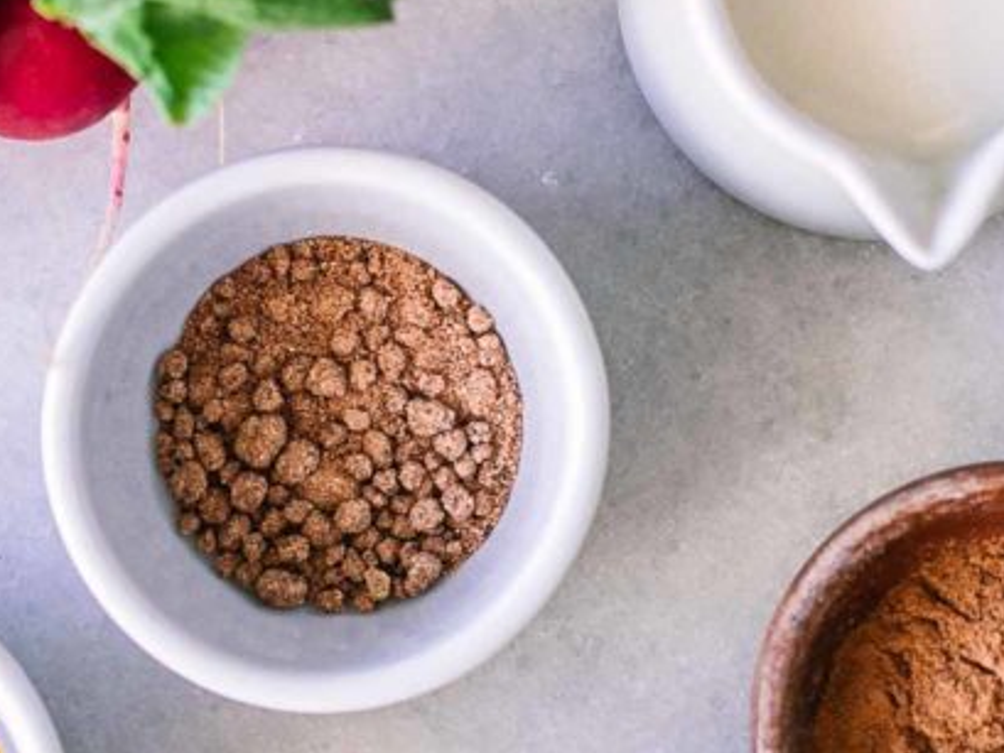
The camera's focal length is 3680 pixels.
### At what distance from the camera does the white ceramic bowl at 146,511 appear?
415 mm

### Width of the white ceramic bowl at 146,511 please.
63 mm

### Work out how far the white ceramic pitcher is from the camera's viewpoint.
397 mm

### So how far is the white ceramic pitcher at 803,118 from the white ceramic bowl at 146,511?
86 mm

